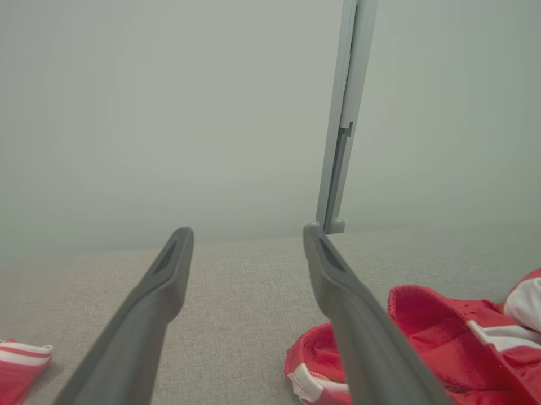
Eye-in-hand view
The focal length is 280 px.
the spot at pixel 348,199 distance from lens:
77.9 centimetres.
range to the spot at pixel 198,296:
30.2 centimetres.
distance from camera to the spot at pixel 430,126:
73.9 centimetres.
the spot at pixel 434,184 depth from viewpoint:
81.5 centimetres.
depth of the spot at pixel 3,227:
55.8 centimetres.
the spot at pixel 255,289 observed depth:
31.9 centimetres.
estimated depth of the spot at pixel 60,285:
31.4 centimetres.
